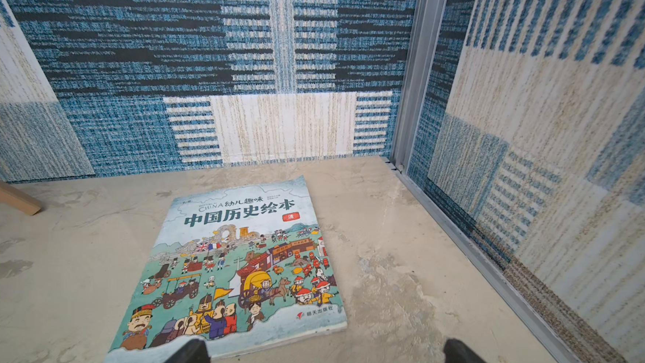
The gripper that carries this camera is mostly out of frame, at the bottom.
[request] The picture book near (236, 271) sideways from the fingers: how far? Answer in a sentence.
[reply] Measured left/right from the fingertips, the picture book near (236, 271) sits 3.7 inches left.
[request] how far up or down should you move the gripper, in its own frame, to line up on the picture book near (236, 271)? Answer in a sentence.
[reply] The gripper's vertical error to the picture book near (236, 271), expressed in its own frame, is 3.0 inches down.
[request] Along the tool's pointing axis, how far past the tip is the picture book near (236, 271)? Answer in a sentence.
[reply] The gripper's remaining advance to be level with the picture book near (236, 271) is 5.7 inches.
